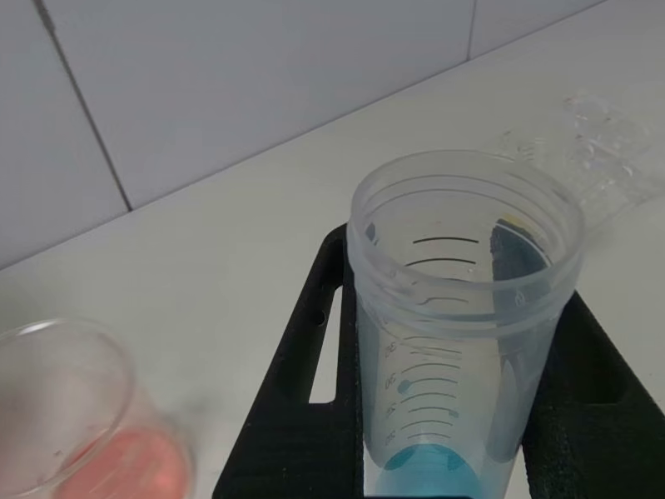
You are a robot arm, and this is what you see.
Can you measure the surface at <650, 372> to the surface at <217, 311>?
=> They're about 0.294 m apart.
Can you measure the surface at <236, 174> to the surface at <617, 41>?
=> They're about 0.488 m apart.
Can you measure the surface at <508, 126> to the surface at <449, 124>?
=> They're about 0.059 m apart.
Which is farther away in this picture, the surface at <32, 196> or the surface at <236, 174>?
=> The farther one is the surface at <236, 174>.
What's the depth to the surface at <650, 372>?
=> I'd estimate 0.329 m.
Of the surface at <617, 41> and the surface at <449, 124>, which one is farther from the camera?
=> The surface at <617, 41>, I'd say.
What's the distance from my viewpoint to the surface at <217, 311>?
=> It's 0.385 m away.
